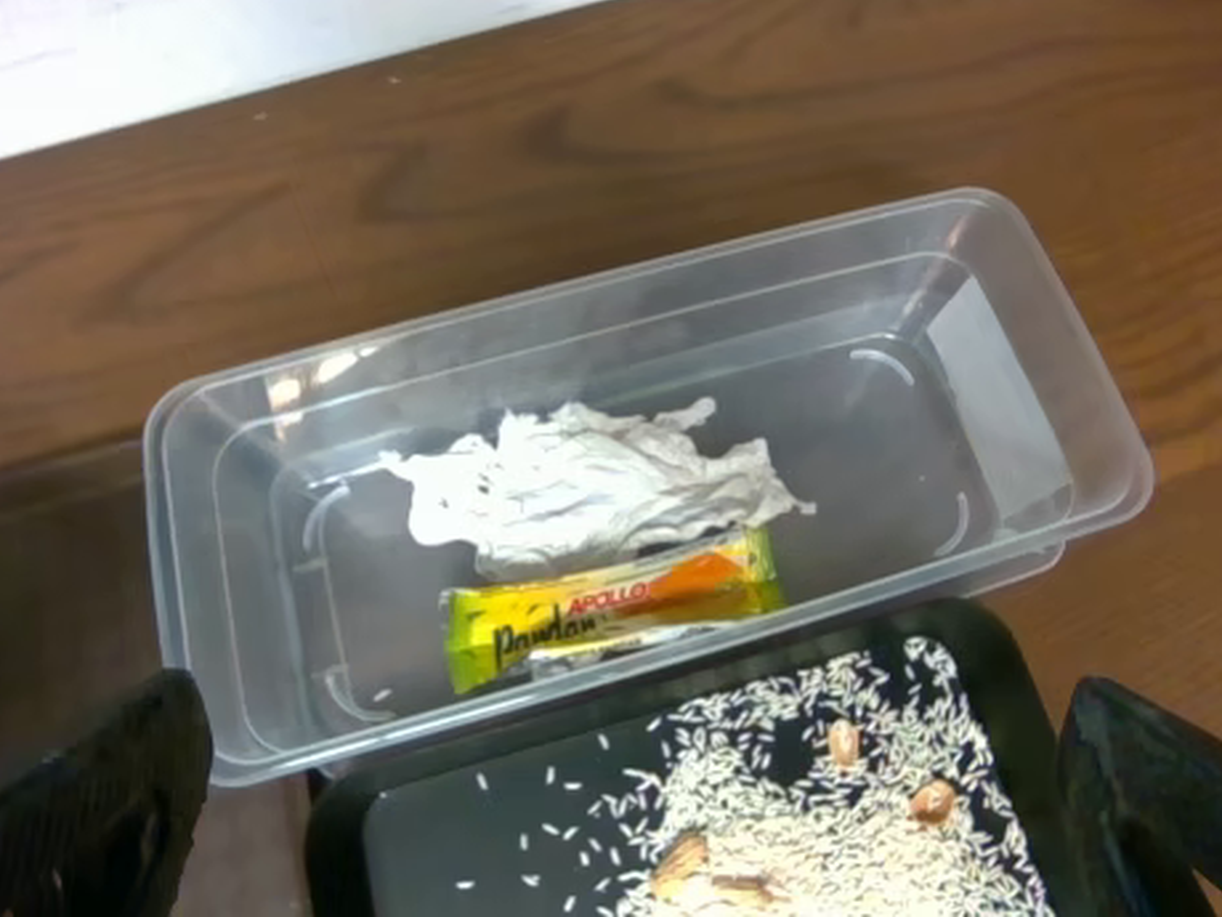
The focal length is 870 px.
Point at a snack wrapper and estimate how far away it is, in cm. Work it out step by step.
Location: (551, 625)
Endpoints: (447, 644), (770, 565)
Size in the image = sqrt((770 - 447)^2 + (644 - 565)^2) = 333 px
True size ≈ 13.4 cm
Depth = focal length * true size / size in the image = 870 * 13.4 / 333 = 35.0 cm
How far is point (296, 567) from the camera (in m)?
0.363
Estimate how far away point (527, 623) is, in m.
0.338
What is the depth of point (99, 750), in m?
0.076
